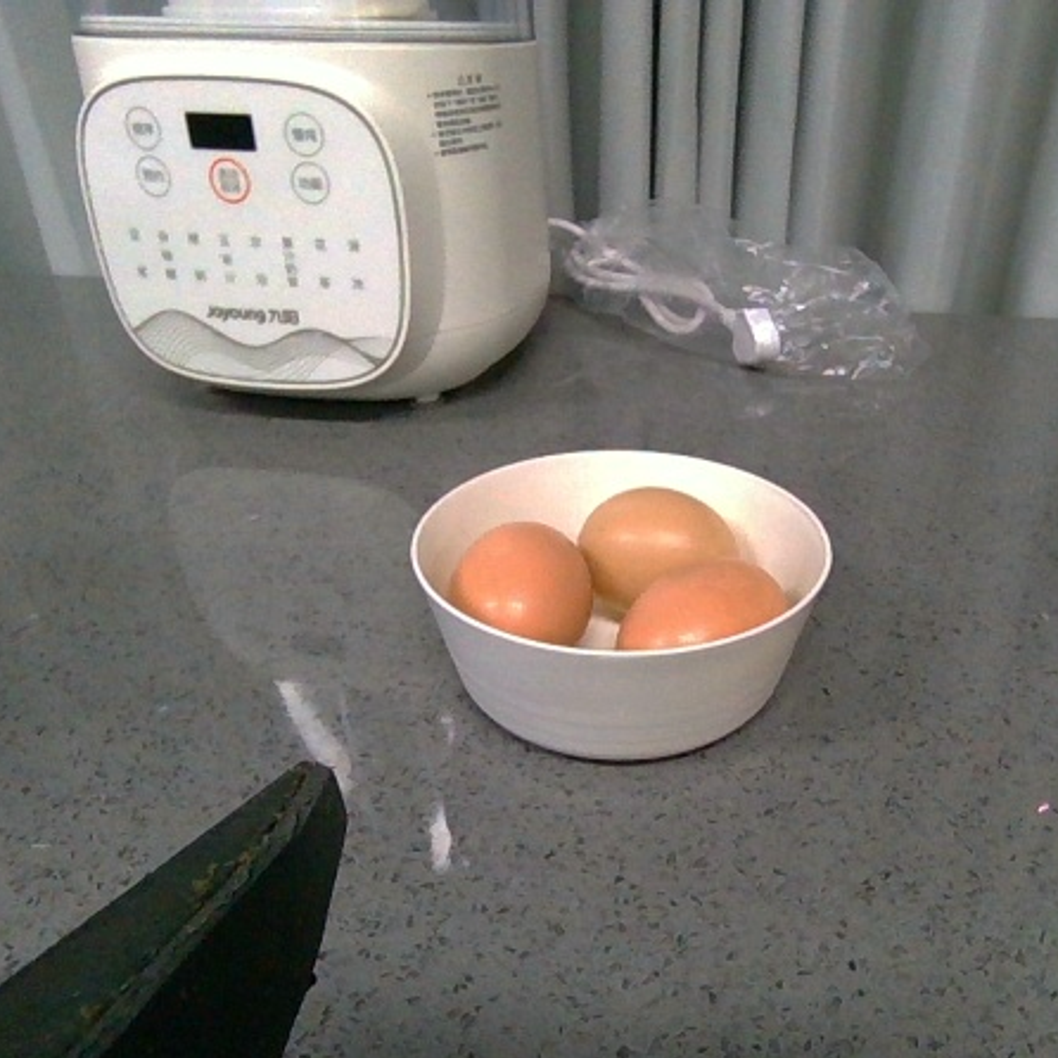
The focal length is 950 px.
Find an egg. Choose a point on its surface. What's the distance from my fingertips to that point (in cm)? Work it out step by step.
Where the fingertips would meet: at (707, 793), depth ≈ 10.0 cm
Egg: at (523, 582), depth ≈ 26.4 cm
Forward = object depth − fingertip depth = 26.4 − 10.0 = 16.4 cm
Right of the fingertips ≈ -3.9 cm
Down from the fingertips ≈ -2.2 cm
Straight-line distance = √(forward² + right² + down²) = √(16.4² + (-3.9)² + (-2.2)²) = 17.0 cm
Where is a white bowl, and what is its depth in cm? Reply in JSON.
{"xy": [591, 700], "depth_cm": 23.4}
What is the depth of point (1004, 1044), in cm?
18.8
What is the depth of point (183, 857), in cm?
8.1
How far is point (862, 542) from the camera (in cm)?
37.4
